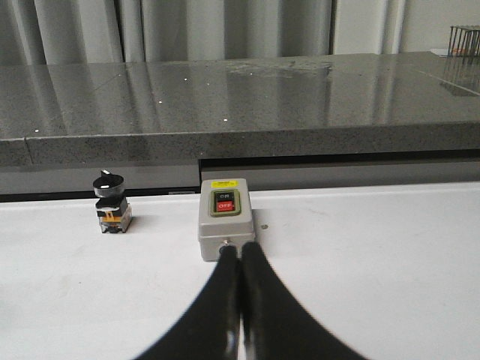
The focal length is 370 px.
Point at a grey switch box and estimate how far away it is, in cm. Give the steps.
Location: (226, 226)
Opposite edges: (198, 222), (252, 215)
Span in pixels = sqrt((252 - 198)^2 + (222 - 215)^2) = 54 px
Real span: about 5.6 cm
Depth = focal length * real span / span in pixels = 370 * 5.6 / 54 = 38.4 cm
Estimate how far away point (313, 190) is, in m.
0.535
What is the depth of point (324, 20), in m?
1.025
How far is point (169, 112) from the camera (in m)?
0.585
